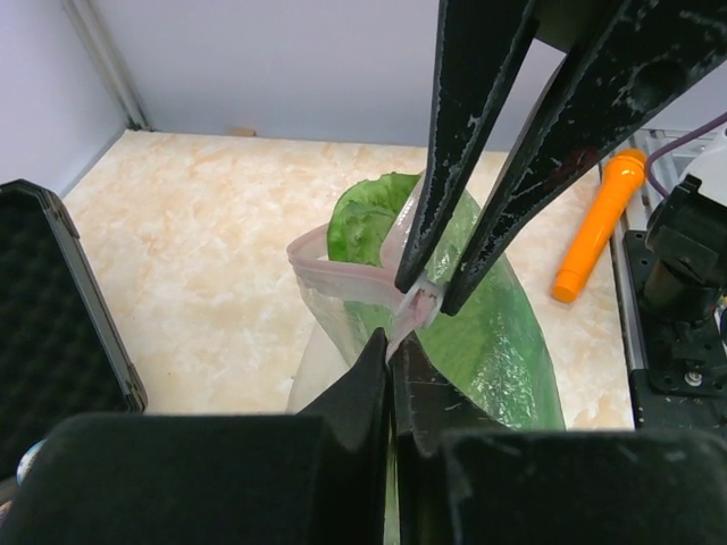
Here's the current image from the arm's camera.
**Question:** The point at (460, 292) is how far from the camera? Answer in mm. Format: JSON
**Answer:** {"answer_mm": 125}

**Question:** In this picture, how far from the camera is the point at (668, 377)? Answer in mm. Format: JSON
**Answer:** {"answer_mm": 414}

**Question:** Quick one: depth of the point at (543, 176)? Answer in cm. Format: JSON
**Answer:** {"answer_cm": 9.6}

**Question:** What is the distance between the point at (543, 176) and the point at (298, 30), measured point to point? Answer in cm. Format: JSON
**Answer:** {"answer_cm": 67.7}

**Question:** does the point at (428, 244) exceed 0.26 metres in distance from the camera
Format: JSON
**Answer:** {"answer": false}

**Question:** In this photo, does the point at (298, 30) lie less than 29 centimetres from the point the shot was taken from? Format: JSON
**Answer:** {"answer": false}

